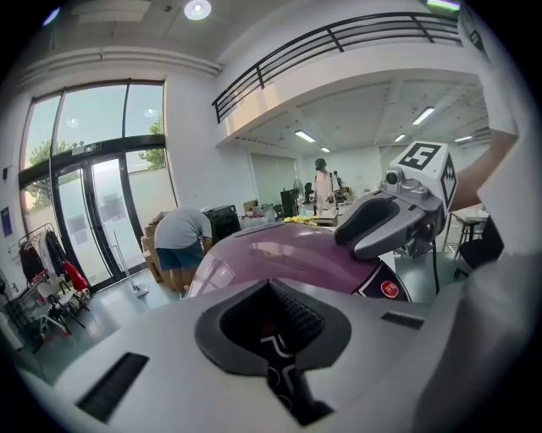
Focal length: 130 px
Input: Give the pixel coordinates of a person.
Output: 179,238
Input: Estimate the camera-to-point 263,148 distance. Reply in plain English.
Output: About 14.5 feet from the camera.
